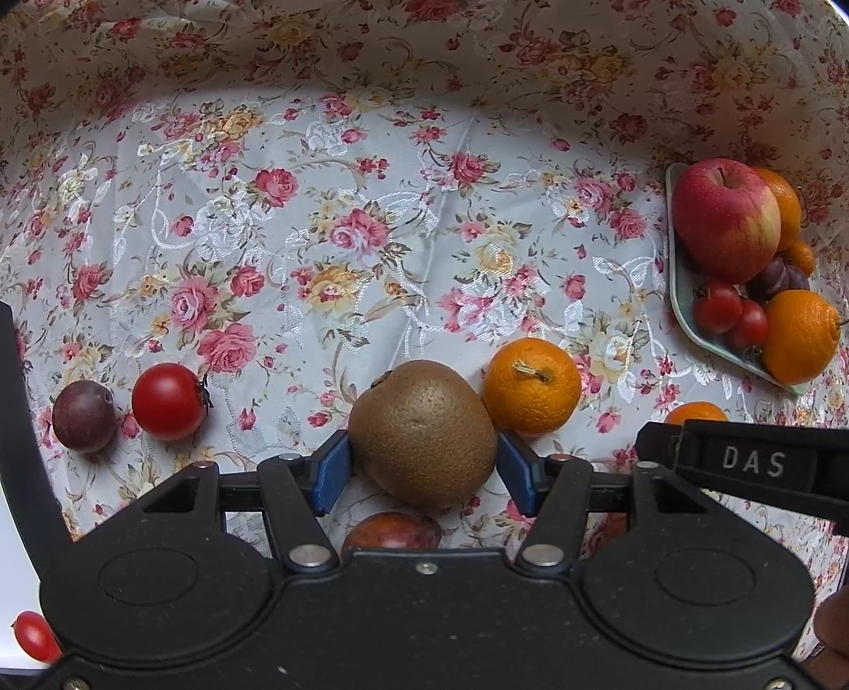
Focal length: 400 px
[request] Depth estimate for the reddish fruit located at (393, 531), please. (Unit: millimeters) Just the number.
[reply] 140
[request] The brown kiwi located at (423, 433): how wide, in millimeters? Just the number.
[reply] 47
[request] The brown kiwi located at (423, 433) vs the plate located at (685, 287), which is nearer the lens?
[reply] brown kiwi
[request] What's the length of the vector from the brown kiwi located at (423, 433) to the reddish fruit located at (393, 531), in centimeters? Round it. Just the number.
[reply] 5
